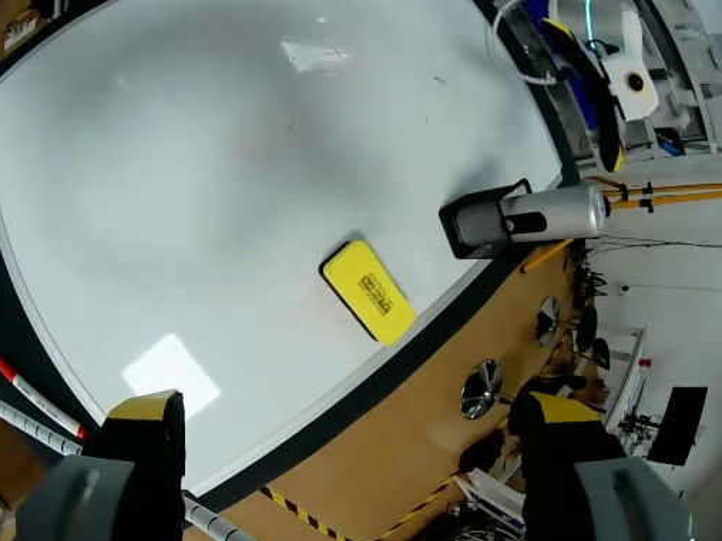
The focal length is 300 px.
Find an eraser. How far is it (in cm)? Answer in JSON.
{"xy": [368, 291], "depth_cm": 29.2}
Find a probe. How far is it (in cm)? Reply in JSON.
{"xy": [537, 215], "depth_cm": 24.4}
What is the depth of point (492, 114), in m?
0.42
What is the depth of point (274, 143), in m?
0.27
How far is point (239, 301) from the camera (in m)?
0.26
